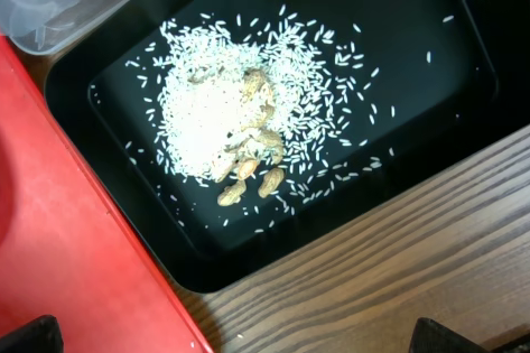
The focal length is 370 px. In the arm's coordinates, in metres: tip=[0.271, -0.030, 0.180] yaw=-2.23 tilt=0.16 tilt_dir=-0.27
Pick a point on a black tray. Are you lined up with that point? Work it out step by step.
Black tray: pixel (466, 99)
Going straight down, the gripper lands at: (251, 177)
Error right in the image ~ 0.147 m
Error up in the image ~ 0.058 m
Image right, in the arm's axes = (cos(yaw), sin(yaw)) = (cos(-2.23), sin(-2.23)) = (-0.612, -0.790)
Image up, in the arm's axes = (-sin(yaw), cos(yaw)) = (0.790, -0.612)
Move = error right * image right + error up * image up = 0.147 * (-0.612, -0.790) + 0.058 * (0.790, -0.612) = (-0.044, -0.152) m
New position = tip + move = (0.271, -0.030) + (-0.044, -0.152) = (0.227, -0.182) m
Length of the move = sqrt((-0.044)**2 + (-0.152)**2) = 0.158 m
Lined up (within 0.02 m)? 0.158 >= 0.02, so no
